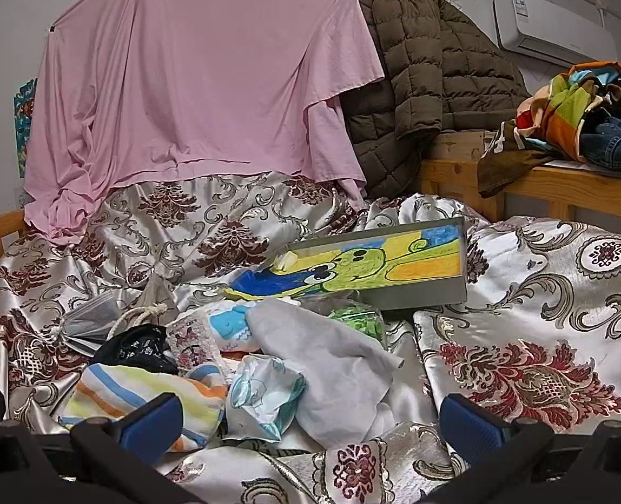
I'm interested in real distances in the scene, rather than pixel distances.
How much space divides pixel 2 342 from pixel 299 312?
340 millimetres

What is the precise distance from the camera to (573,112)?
530 millimetres

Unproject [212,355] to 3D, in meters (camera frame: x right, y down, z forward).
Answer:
(-0.085, 0.087, 0.329)

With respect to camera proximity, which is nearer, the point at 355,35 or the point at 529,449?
the point at 529,449

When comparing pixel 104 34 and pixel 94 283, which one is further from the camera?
pixel 104 34

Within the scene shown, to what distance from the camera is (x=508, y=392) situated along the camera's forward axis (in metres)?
0.31

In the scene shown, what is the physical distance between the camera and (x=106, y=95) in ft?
3.84

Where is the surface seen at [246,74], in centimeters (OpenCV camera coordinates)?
(-21.4, -61.1, 126.9)

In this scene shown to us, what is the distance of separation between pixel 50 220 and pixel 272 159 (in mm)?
697

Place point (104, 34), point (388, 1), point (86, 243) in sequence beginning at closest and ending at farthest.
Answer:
point (86, 243), point (388, 1), point (104, 34)

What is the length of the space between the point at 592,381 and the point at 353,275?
400mm

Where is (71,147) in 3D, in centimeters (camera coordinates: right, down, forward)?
(-82.0, -38.7, 118.4)

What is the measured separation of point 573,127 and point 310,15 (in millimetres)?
1074

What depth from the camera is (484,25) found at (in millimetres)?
1501

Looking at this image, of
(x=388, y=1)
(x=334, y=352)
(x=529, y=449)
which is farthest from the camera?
(x=388, y=1)

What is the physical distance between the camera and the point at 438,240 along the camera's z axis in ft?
2.15

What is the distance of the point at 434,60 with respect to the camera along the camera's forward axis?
2.977ft

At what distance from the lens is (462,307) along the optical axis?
1.614 ft

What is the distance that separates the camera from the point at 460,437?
106mm

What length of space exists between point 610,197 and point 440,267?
289mm

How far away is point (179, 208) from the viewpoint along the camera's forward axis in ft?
3.10

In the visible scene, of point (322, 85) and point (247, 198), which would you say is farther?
point (322, 85)

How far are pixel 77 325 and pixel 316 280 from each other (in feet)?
1.25
